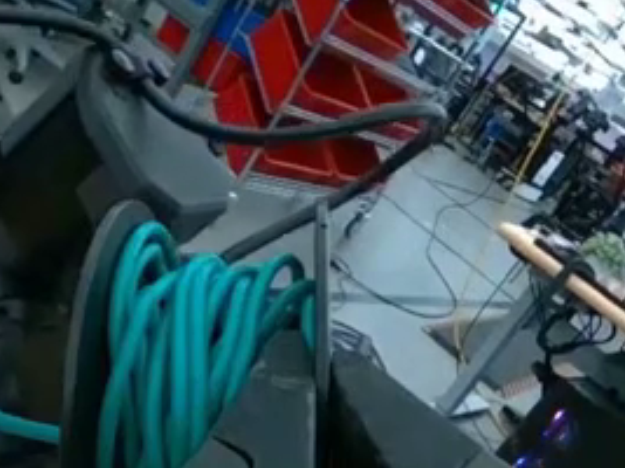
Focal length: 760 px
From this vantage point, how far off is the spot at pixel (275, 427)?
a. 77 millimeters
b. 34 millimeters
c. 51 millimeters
a.
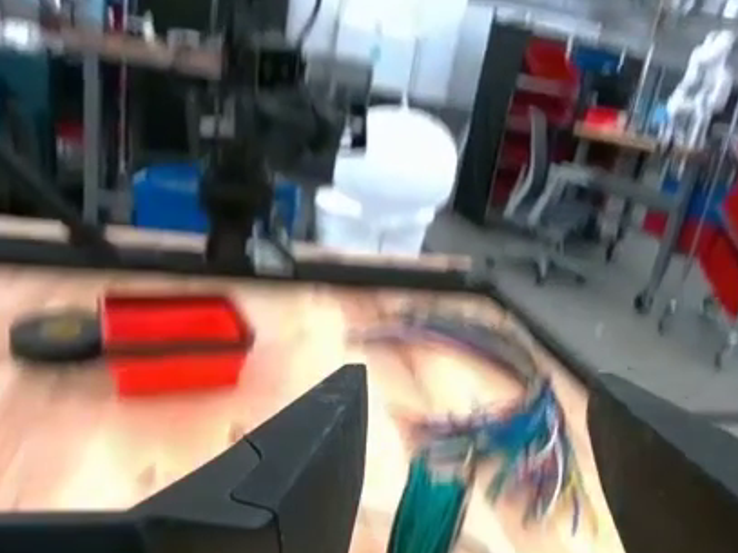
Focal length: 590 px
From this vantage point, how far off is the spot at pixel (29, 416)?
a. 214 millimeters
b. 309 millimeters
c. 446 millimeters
c.
